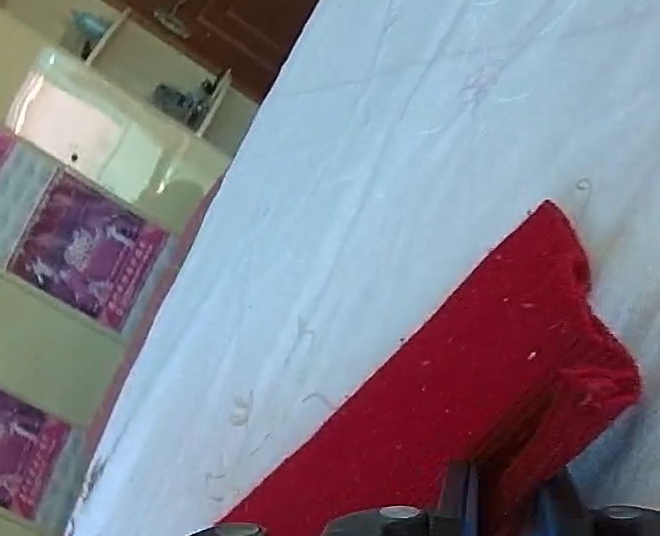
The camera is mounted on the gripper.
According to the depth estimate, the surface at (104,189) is 2.39 m from the camera.
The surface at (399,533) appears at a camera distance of 0.09 m.
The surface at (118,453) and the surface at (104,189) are 2.04 m apart.
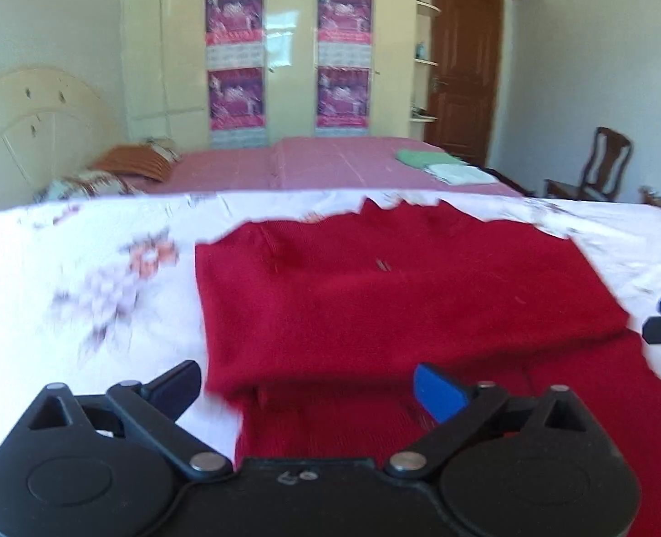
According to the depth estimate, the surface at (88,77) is 1.19 m from the camera.
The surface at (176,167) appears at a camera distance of 1.47 m.
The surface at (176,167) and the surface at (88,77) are 0.74 m apart.
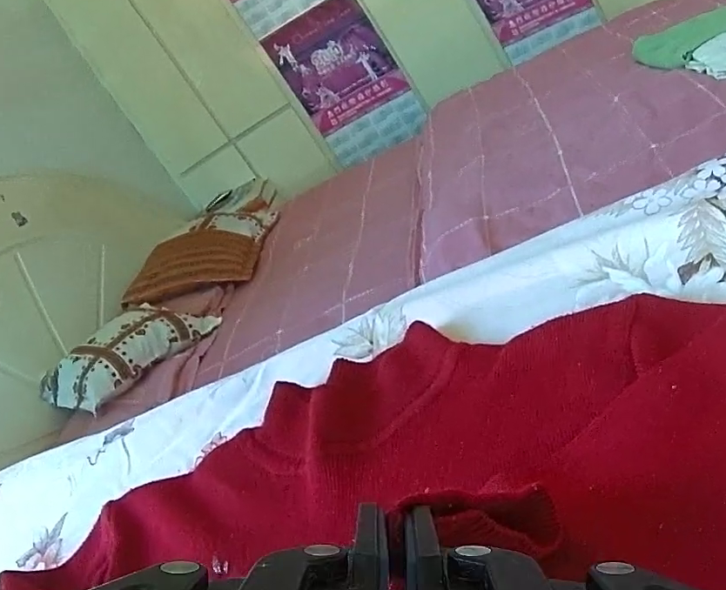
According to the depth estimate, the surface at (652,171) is 0.83 m from the camera.
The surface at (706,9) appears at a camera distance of 1.33 m.
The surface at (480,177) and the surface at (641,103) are 0.32 m apart.
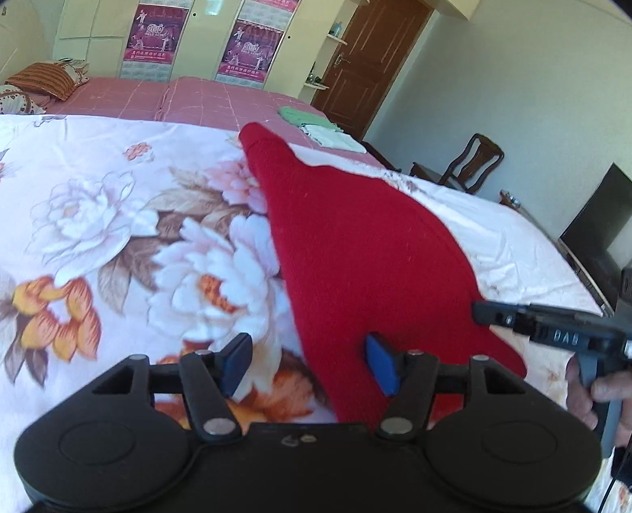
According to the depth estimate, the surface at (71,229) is 0.14 m from the camera.
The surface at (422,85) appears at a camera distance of 2.60 m.
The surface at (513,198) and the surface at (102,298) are 2.25 m apart.
